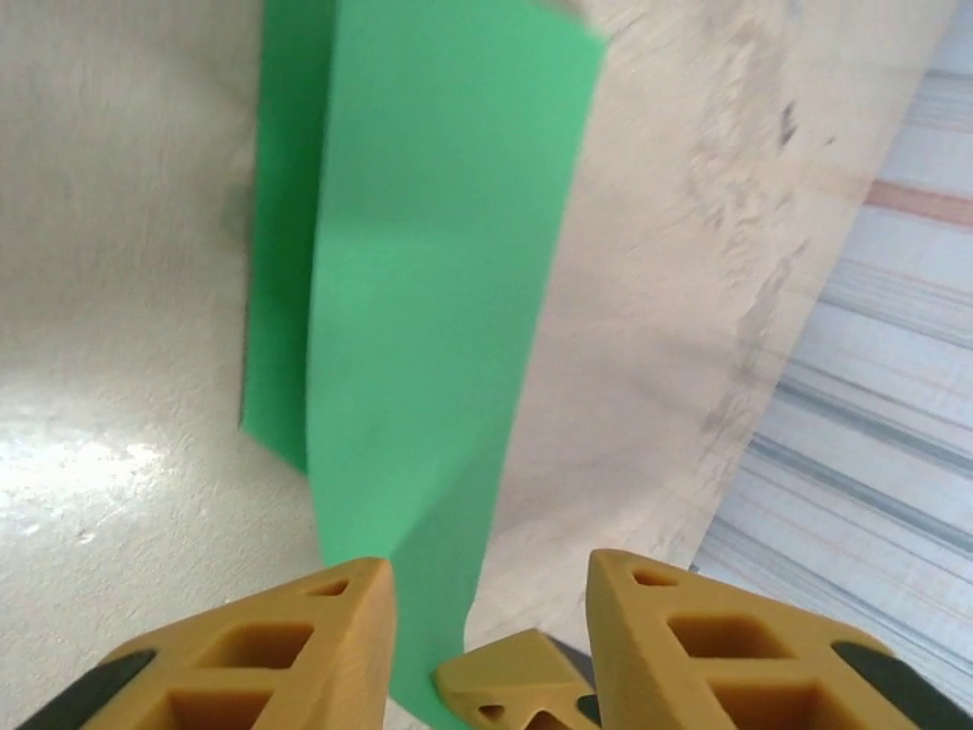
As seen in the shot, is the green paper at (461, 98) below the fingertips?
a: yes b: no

b

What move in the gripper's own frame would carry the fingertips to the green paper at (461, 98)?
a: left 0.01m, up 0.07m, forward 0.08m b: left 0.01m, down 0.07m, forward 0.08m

a

